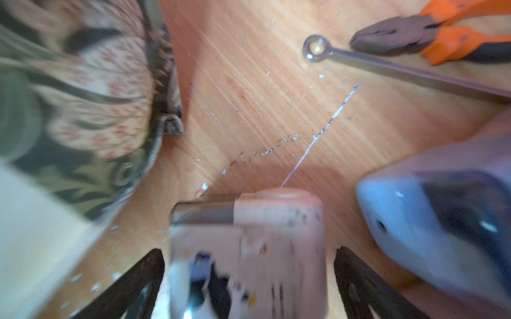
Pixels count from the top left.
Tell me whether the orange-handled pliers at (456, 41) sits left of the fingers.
no
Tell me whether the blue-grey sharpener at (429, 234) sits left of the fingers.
no
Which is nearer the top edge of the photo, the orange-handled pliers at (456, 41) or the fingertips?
the orange-handled pliers at (456, 41)
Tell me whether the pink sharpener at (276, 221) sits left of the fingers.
no
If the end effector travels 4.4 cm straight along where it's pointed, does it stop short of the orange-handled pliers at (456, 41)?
yes
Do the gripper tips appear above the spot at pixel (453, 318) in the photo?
yes
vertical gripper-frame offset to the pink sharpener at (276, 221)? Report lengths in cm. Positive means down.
-2.1
